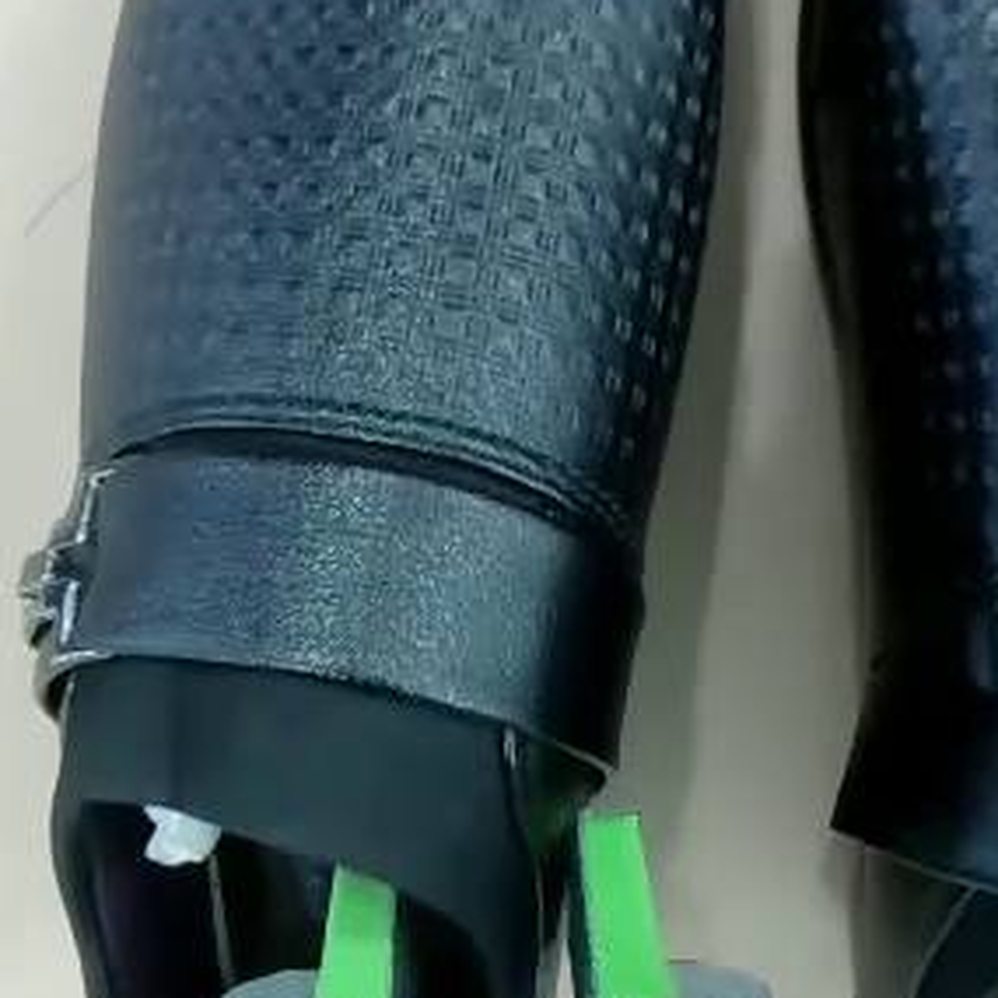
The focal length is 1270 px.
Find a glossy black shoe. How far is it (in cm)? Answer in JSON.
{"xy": [414, 96], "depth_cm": 13.4}
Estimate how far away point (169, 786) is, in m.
0.126
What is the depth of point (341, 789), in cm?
12.3
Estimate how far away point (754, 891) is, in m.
0.243
